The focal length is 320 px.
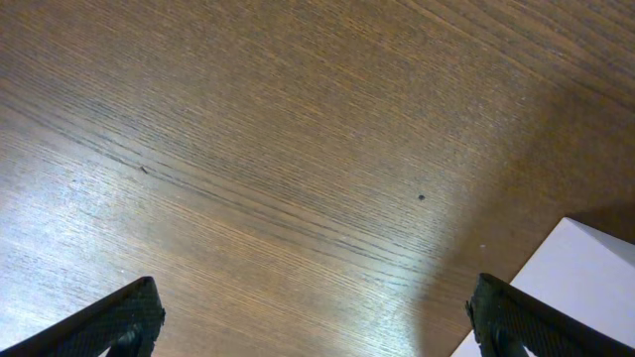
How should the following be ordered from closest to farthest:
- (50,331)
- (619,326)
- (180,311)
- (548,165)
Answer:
(50,331) < (619,326) < (548,165) < (180,311)

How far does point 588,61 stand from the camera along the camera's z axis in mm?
180

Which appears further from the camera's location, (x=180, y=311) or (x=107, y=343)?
(x=180, y=311)

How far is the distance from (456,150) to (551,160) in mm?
60

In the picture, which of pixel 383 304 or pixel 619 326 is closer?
pixel 619 326

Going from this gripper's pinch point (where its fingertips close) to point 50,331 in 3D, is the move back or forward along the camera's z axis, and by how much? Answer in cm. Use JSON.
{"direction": "back", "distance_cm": 3.2}

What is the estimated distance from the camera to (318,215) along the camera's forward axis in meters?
0.227

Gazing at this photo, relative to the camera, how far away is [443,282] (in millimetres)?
240

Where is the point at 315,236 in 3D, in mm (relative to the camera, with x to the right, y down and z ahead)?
(-3, 41, 233)

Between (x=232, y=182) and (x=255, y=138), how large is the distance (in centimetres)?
3.7

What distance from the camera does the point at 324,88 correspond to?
195 mm

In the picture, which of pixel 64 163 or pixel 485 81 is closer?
pixel 485 81

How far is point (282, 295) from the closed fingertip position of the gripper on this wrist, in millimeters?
172

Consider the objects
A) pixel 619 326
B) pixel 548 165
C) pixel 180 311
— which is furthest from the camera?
pixel 180 311

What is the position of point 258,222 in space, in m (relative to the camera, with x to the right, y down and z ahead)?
(-0.043, 0.031, 0.232)

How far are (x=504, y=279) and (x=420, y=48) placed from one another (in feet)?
0.579

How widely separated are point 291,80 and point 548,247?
20.7 cm

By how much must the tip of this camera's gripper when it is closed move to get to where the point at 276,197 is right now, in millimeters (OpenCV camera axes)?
(-29, -21, 129)

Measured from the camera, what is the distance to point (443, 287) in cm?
24.2

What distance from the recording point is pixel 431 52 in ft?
0.601

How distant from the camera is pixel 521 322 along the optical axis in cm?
7.2

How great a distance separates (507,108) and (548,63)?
1.22 inches

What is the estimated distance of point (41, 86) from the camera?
0.675 ft

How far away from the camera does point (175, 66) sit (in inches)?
7.71

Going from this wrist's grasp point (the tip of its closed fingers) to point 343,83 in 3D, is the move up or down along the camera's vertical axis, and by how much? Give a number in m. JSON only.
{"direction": "up", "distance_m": 0.091}

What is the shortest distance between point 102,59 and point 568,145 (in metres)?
0.293

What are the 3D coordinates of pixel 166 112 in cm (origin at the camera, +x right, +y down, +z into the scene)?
(-9.8, -4.3, 20.7)
